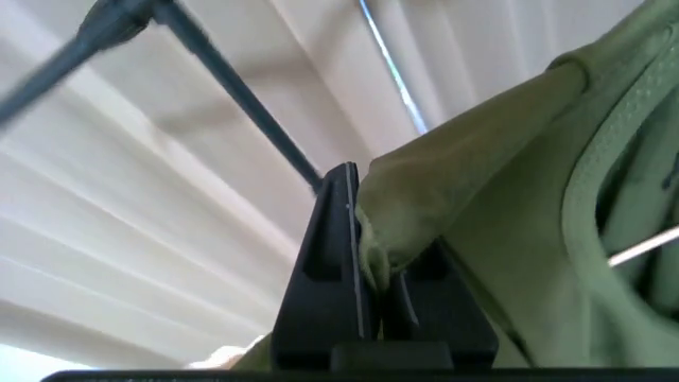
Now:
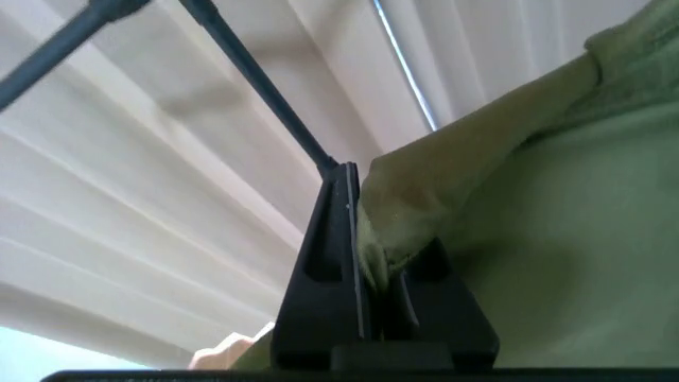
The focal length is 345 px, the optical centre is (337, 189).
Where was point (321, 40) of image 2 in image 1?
[317, 56]
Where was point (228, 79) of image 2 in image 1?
[224, 96]
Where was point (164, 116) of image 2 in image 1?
[160, 133]
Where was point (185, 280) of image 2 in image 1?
[184, 293]
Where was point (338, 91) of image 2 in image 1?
[333, 107]
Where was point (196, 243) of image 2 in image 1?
[195, 257]
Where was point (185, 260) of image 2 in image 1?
[184, 274]
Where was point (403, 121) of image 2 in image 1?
[399, 134]
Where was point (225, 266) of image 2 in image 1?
[224, 279]
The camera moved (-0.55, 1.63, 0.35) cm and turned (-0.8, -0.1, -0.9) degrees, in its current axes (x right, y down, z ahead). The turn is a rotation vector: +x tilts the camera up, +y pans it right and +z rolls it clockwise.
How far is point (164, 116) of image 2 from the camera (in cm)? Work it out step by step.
Match in image 1: (160, 133)
Lens distortion: small
With the camera's turn undone = (160, 133) rotated by (0.8, 0.1, 0.9) degrees = (161, 125)
Disparity in y = 125 − 116 = 9 px, too small to triangulate
Depth by eye ≈ 56.8 cm
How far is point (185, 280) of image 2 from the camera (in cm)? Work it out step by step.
Match in image 1: (184, 293)
Lens distortion: small
With the camera's turn undone = (184, 293) rotated by (0.8, 0.1, 0.9) degrees = (184, 285)
Disparity in y = 285 − 280 = 5 px, too small to triangulate
Depth by eye ≈ 96.4 cm
